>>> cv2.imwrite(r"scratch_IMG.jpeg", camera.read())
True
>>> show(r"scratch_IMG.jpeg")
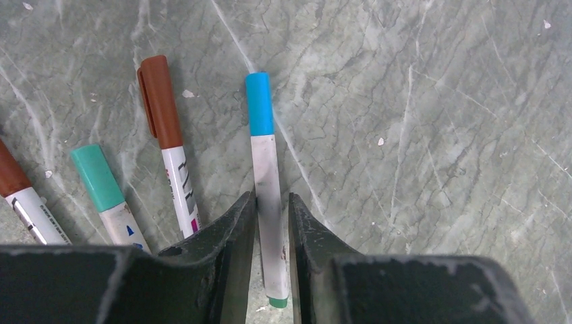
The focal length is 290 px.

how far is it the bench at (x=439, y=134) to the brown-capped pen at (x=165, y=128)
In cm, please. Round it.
15 cm

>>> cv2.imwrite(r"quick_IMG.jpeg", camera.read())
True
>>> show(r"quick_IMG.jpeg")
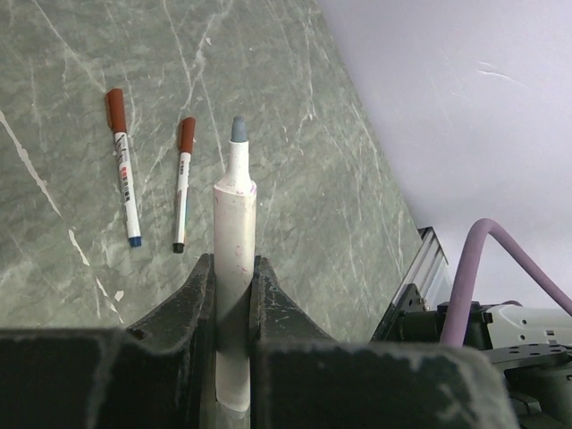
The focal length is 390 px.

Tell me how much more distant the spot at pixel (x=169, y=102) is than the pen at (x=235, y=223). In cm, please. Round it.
28 cm

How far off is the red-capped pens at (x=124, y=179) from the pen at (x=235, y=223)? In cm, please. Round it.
24 cm

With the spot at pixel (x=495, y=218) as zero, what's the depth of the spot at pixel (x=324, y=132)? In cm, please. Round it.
-16 cm

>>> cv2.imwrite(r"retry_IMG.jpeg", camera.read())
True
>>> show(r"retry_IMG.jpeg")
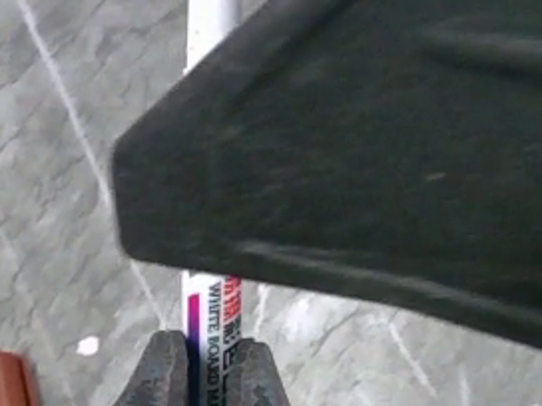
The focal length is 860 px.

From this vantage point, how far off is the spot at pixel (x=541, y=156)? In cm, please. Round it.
7 cm

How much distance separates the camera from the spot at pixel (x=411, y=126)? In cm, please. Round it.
7 cm

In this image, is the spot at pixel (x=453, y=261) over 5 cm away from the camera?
yes

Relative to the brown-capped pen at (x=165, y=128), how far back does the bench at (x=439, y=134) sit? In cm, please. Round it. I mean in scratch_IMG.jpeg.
4 cm

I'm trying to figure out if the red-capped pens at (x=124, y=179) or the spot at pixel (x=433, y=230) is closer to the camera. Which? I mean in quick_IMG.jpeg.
the red-capped pens at (x=124, y=179)

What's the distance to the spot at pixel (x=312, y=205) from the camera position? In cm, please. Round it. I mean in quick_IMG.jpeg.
53 cm

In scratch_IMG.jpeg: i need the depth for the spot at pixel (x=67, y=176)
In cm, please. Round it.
14 cm

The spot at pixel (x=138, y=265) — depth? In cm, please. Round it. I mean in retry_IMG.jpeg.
31 cm

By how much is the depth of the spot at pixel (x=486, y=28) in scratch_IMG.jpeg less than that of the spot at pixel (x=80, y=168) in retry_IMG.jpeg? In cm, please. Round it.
15 cm

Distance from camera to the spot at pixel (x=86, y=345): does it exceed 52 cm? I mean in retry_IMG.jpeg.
no

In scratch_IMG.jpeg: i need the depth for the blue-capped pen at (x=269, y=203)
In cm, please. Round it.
15 cm

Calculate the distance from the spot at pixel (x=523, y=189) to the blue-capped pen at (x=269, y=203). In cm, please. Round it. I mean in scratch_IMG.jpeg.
17 cm

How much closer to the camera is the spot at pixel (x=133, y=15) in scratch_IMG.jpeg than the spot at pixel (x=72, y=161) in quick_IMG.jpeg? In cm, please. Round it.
16 cm

